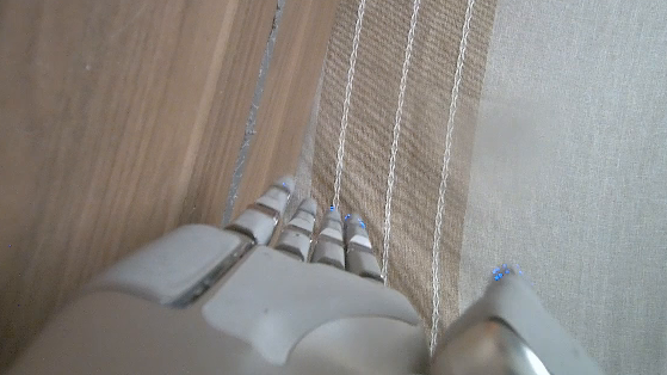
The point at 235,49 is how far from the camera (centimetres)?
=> roughly 21.5 centimetres
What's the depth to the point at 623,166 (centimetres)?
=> roughly 47.7 centimetres
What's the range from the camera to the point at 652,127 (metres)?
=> roughly 0.474 metres
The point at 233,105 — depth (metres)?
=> roughly 0.229 metres
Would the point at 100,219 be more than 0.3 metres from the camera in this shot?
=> nope
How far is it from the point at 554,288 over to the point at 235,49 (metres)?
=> roughly 0.638 metres
